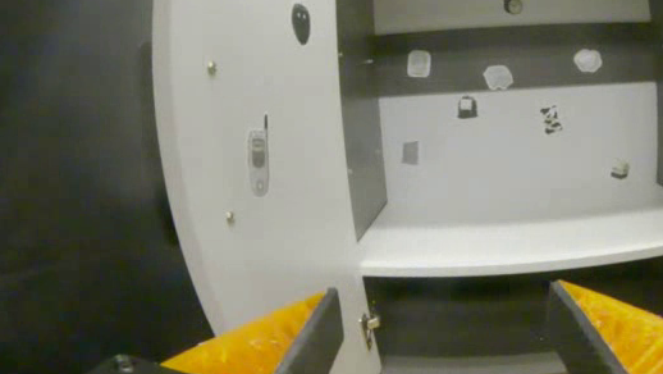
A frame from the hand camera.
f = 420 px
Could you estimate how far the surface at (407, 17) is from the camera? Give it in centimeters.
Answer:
61.3 centimetres.
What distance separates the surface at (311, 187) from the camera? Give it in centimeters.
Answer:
35.9 centimetres.
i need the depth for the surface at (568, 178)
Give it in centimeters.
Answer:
60.5 centimetres.
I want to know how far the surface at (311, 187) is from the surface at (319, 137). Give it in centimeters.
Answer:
5.4 centimetres.
